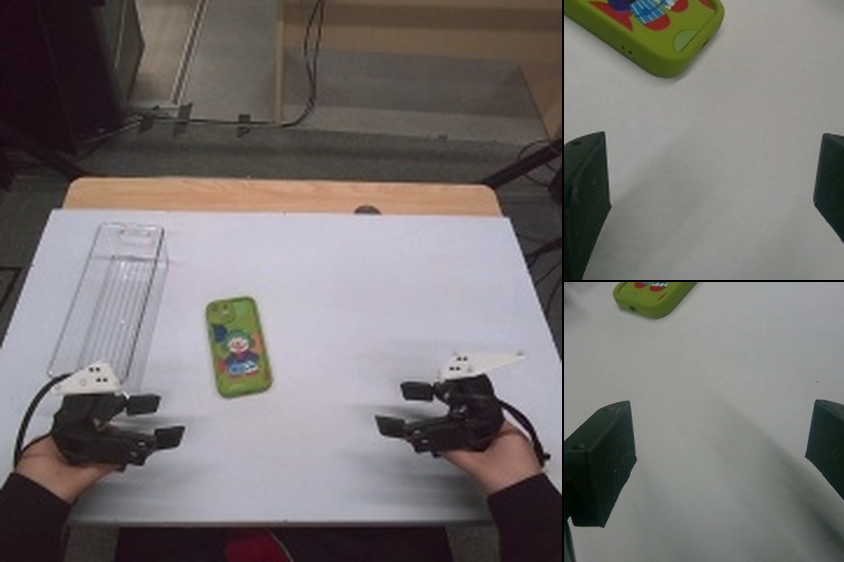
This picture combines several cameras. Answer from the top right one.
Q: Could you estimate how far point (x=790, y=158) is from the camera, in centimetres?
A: The camera is 18.5 cm from point (x=790, y=158).
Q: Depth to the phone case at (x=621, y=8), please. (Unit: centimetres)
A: I'd estimate 17.8 cm.
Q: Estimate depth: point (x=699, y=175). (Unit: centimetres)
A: I'd estimate 15.5 cm.
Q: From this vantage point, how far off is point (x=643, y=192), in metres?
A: The camera is 0.139 m from point (x=643, y=192).
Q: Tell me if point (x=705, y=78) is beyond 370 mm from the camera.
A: Nope
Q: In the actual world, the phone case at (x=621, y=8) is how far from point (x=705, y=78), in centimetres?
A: About 5.8 cm.
